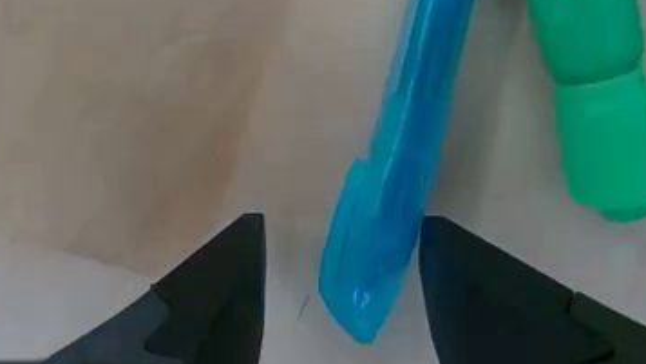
[request] If I'm looking into the lens and want the green marker at (581,13) moved next to the blue marker at (400,183), do I move it to my right or left?
[reply] right
[request] Pushing the blue marker at (400,183) in a straight line until it touches the green marker at (581,13): which way does the blue marker at (400,183) travel in the camera's view, left or right?
[reply] right
[request] If the photo were read like a map with north at the top, which of the blue marker at (400,183) or the green marker at (581,13) would be further south?
[reply] the blue marker
